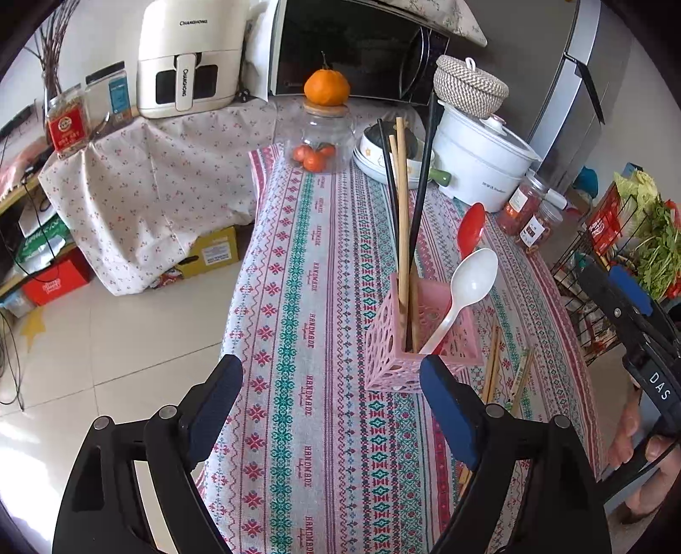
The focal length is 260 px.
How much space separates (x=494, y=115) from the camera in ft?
1.289

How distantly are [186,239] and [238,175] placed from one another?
20.1cm

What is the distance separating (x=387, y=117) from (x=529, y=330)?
0.645m

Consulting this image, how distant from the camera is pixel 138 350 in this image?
1.652 feet

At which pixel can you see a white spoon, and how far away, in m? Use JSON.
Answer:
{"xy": [468, 281], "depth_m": 0.200}

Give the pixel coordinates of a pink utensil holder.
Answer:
(424, 334)

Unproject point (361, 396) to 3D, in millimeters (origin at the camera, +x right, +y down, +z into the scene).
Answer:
(29, 110, 248)

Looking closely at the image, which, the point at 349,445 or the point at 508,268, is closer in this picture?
the point at 349,445

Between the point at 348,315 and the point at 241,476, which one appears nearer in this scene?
the point at 241,476

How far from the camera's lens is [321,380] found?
0.823 feet

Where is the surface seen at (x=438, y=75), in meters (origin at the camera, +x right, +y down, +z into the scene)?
(0.227, -0.457, 0.391)

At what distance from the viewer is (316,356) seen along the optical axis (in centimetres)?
26.6

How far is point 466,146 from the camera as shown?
40.4cm

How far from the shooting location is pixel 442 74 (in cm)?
37.6

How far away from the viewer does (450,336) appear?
0.225m

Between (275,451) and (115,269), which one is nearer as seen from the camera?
(275,451)

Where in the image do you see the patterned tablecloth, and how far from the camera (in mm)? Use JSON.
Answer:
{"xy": [307, 298], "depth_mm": 304}

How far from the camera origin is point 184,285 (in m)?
0.633

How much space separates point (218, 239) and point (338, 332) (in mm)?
467

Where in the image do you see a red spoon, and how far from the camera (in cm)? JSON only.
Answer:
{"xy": [471, 230], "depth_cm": 20.1}

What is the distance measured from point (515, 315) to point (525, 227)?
0.219 m
